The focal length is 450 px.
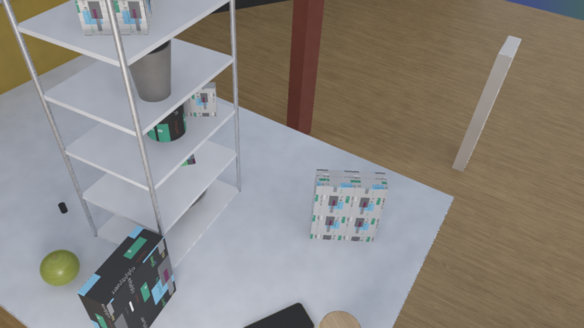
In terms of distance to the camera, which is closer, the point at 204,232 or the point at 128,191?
the point at 128,191

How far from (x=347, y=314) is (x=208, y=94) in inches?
21.91

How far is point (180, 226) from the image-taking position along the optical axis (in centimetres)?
116.4

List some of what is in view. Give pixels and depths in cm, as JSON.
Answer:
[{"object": "cup", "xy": [153, 74], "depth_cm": 80.5}, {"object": "box", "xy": [347, 205], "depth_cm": 107.8}]

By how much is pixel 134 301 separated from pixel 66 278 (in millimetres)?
231

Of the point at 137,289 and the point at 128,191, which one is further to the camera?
the point at 128,191

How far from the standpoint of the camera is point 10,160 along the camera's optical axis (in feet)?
4.34

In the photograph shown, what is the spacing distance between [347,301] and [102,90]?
2.294 ft

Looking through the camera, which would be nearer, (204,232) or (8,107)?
(204,232)

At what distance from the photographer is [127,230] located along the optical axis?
1147 mm

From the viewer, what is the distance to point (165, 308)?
1006mm

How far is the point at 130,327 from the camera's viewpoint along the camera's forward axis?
0.89 meters

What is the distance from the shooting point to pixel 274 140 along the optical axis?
1452mm

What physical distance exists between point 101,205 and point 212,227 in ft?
0.93

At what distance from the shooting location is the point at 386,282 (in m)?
1.09

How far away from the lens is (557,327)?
189.0 cm

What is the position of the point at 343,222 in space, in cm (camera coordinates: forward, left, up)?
(112.3, -12.9, -14.7)

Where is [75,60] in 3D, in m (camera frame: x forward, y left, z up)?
(1.743, 0.838, 0.402)
